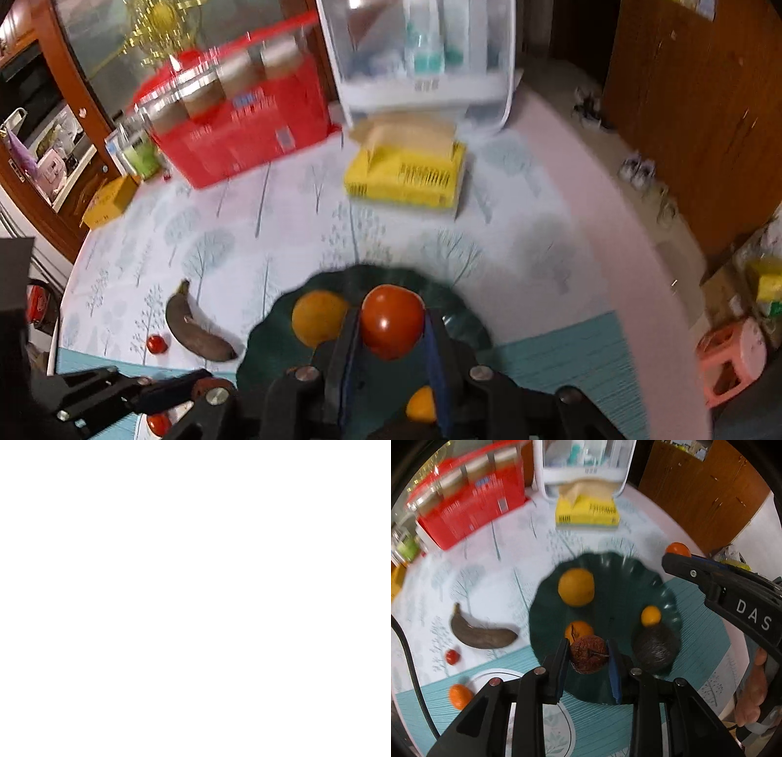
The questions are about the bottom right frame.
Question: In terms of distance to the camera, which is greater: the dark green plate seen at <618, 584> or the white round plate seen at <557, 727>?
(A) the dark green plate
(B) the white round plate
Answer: (A) the dark green plate

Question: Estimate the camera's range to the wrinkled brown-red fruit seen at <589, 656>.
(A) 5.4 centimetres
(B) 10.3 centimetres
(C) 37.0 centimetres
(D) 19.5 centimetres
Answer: (B) 10.3 centimetres

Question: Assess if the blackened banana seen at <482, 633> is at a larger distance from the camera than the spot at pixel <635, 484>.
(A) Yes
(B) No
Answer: (B) No

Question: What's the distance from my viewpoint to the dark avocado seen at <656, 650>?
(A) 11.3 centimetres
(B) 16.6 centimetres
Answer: (B) 16.6 centimetres

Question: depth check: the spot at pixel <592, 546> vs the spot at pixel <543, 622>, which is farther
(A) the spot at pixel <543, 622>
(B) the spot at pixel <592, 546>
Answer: (B) the spot at pixel <592, 546>

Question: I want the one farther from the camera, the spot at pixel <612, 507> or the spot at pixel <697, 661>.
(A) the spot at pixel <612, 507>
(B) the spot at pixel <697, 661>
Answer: (A) the spot at pixel <612, 507>

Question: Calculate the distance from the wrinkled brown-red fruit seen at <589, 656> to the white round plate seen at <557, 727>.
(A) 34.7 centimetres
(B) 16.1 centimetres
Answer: (B) 16.1 centimetres

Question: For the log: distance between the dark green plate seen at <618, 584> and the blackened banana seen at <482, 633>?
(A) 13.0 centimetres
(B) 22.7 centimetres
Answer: (B) 22.7 centimetres

